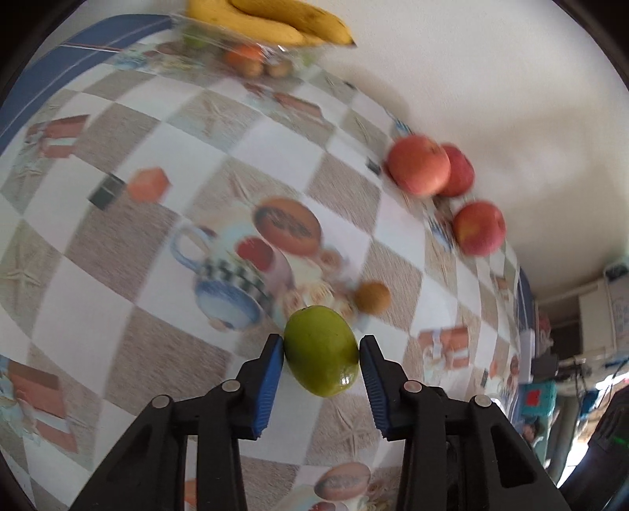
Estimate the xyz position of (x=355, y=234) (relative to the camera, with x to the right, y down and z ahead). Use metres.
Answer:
(0.029, -0.033, 0.186)

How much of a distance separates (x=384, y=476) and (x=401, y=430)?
0.511 ft

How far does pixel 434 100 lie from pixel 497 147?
0.13 meters

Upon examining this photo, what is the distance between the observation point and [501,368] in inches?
10.81

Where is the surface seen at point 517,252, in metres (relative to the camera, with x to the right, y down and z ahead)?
(0.475, -0.058, 0.433)

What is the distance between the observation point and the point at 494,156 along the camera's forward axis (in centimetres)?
28.4

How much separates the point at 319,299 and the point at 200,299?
3.03 inches

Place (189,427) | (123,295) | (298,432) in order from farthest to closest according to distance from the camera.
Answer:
(298,432) → (123,295) → (189,427)

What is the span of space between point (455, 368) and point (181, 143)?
0.32 meters

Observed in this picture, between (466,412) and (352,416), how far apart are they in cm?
10.7

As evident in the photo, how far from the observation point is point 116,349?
0.306ft

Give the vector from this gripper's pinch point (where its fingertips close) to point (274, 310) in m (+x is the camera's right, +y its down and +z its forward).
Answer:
(-0.027, -0.014, 0.015)

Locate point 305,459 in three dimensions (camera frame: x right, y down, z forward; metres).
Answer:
(-0.009, 0.122, 0.127)

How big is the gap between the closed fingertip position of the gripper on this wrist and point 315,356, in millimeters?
25

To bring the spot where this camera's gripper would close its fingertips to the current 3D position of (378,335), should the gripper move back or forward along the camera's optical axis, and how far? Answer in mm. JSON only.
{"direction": "forward", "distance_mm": 47}

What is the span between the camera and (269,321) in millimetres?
142

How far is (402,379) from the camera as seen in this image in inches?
3.18

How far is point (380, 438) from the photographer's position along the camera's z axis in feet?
0.52

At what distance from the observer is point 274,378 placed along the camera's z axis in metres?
0.09

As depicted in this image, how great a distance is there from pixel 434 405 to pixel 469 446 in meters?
0.02

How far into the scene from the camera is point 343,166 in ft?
0.66

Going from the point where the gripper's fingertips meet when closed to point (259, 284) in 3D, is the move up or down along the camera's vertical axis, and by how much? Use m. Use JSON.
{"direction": "up", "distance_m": 0.030}

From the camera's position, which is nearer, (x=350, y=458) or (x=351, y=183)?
(x=350, y=458)

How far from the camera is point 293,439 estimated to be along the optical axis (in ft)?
0.42

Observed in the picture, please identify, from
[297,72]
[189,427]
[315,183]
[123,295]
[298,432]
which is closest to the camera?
[189,427]

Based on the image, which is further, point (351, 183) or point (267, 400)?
point (351, 183)

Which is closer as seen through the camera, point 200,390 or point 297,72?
point 200,390
